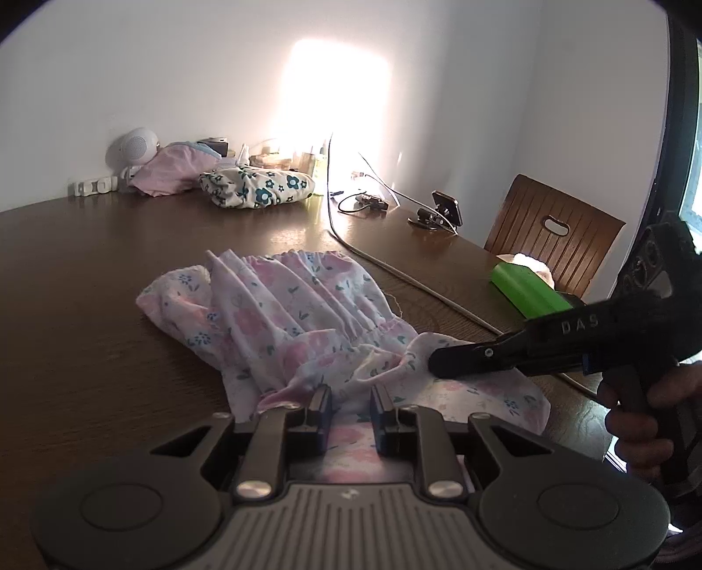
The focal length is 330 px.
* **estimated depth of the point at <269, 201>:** 19.4 in
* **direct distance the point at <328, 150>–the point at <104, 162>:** 19.7 in
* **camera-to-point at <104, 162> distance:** 19.2 in
